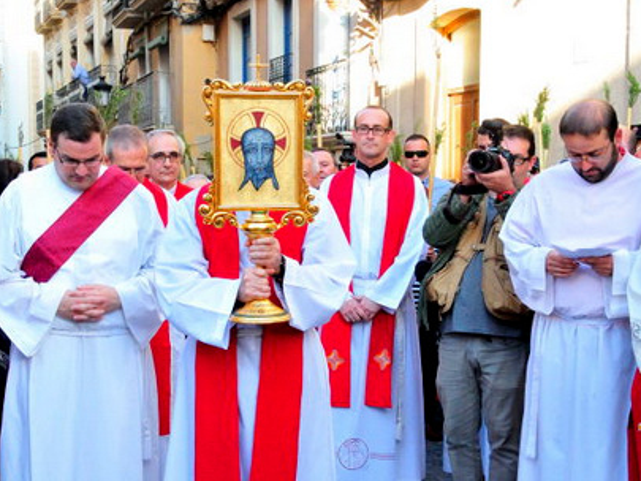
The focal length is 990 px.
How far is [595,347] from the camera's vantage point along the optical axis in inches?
166

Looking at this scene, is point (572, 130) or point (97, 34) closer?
point (572, 130)

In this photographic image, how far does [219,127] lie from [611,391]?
6.59 feet

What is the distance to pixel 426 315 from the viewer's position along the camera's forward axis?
17.5 feet

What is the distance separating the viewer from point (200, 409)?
3.79 m

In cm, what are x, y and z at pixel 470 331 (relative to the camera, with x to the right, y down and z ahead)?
(74, 45, 481)

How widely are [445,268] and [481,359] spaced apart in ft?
1.73

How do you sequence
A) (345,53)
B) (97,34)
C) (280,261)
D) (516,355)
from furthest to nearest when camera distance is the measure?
1. (97,34)
2. (345,53)
3. (516,355)
4. (280,261)

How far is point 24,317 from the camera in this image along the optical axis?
409 centimetres

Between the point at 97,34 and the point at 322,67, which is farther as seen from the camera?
the point at 97,34

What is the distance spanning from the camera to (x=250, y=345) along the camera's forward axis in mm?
3856

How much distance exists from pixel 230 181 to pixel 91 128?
0.90 m

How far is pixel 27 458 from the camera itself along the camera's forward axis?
415 cm

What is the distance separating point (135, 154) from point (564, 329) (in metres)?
2.58

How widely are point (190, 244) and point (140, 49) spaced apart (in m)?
22.5

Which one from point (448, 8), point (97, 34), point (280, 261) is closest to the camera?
point (280, 261)

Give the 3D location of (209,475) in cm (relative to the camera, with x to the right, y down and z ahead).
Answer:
(-42, 89, 374)

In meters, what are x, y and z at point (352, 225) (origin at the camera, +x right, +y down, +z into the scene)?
(0.18, -0.09, 5.71)

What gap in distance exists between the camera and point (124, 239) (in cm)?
430

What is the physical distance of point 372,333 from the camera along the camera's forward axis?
18.4ft

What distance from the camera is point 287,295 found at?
148 inches

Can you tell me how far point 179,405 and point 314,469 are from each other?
0.58 meters

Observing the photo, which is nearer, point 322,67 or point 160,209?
point 160,209
